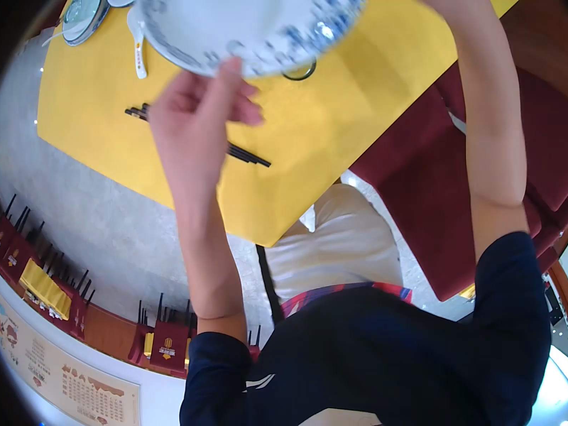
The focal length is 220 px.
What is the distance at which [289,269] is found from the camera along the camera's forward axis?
1.740 feet

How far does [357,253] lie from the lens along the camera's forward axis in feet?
1.564

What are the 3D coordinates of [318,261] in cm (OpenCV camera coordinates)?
(8.1, 11.6, 50.7)

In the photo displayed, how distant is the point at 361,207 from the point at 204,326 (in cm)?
47.7

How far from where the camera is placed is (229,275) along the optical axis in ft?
0.925

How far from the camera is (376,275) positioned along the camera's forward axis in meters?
0.446

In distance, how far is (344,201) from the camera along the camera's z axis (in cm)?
58.1

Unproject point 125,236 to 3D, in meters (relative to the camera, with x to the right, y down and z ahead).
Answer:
(-1.468, 0.196, 1.600)

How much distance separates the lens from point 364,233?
0.499 m

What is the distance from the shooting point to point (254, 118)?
0.571 feet

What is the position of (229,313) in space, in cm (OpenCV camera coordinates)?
(-8.5, 14.9, 29.5)

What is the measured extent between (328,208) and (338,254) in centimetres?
14.9

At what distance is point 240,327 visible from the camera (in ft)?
0.971

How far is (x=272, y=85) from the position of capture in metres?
0.296
